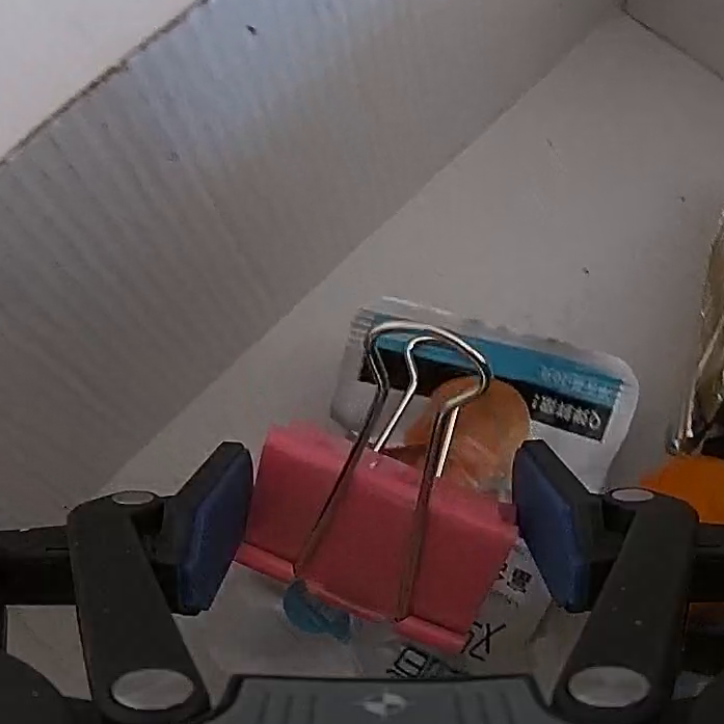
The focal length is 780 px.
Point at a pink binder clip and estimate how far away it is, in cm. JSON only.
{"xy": [347, 521], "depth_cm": 14.2}
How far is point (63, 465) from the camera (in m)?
0.174
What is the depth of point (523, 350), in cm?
18.4
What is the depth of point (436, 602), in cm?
13.8
